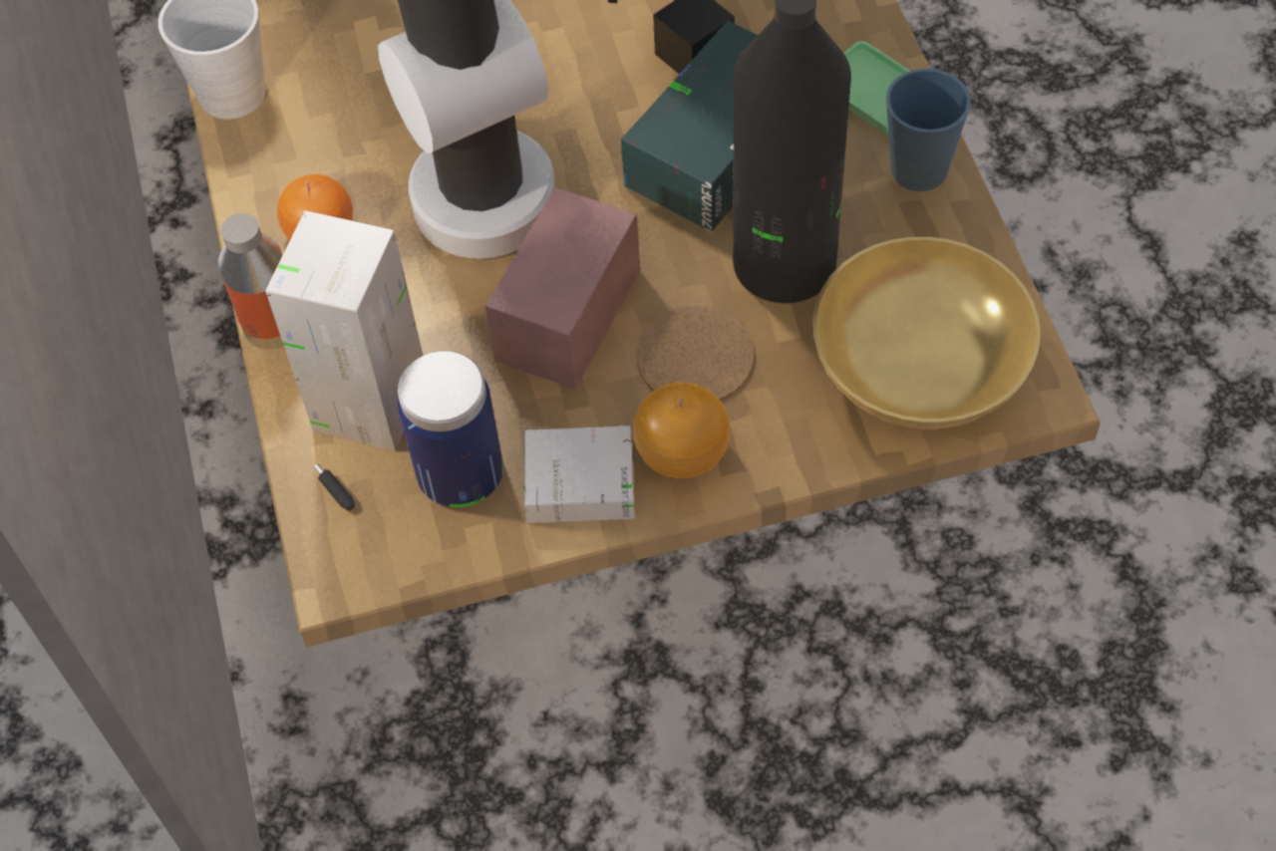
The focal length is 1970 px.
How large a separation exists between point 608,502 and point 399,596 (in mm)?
176

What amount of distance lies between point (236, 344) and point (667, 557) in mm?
631

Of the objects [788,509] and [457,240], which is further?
[457,240]

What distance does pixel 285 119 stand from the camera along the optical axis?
5.823ft

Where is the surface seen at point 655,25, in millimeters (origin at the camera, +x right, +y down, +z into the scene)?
(16, -359, 1764)

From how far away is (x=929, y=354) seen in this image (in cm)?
160.8

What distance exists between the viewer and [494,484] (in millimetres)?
1548

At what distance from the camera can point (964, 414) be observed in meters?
1.560

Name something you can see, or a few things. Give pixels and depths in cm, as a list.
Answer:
- jar [450,428]: 145.4 cm
- cup [224,70]: 171.2 cm

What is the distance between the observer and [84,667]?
4.709 ft

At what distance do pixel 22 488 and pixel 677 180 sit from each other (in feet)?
1.974

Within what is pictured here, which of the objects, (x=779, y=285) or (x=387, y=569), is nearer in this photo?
(x=387, y=569)

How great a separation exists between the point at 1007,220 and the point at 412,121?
118.3 cm

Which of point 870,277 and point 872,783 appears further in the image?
point 872,783

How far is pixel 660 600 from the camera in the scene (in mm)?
2283

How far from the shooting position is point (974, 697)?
2203 mm

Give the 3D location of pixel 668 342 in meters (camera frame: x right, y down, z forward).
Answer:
(0.025, -0.069, 1.624)

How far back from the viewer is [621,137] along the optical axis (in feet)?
5.736
